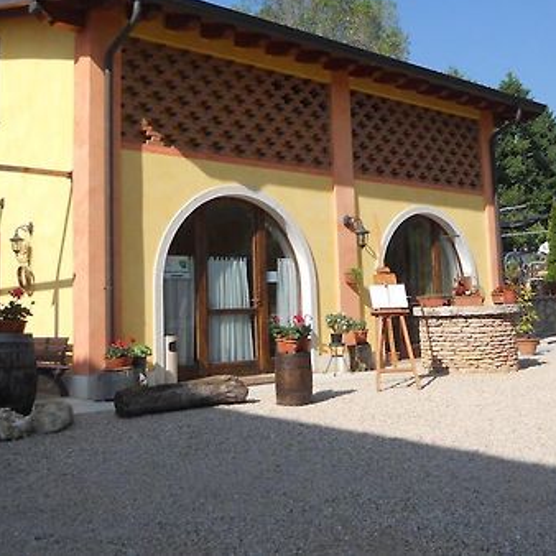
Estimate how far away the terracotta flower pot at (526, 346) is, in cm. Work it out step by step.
Endpoints: (516, 343), (539, 343)
True span ~ 32.1 cm
Apparent span = 539 - 516 = 23 px
Focal length ~ 810 px
Depth = focal length * true span / apparent span = 810 * 32.1 / 23 = 1130.5 cm
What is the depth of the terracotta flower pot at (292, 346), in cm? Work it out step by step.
Endpoints: (275, 346), (309, 344)
True span ~ 30.9 cm
Apparent span = sqrt((309 - 275)**2 + (346 - 344)**2) = 34 px
Depth = focal length * true span / apparent span = 810 * 30.9 / 34 = 736.1 cm
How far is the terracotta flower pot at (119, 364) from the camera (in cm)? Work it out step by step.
Endpoints: (104, 364), (131, 362)
True span ~ 26.4 cm
Apparent span = sqrt((131 - 104)**2 + (364 - 362)**2) = 27 px
Depth = focal length * true span / apparent span = 810 * 26.4 / 27 = 792.0 cm
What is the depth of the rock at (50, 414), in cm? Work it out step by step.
Endpoints: (31, 416), (74, 416)
True span ~ 33.0 cm
Apparent span = 74 - 31 = 43 px
Depth = focal length * true span / apparent span = 810 * 33.0 / 43 = 621.6 cm
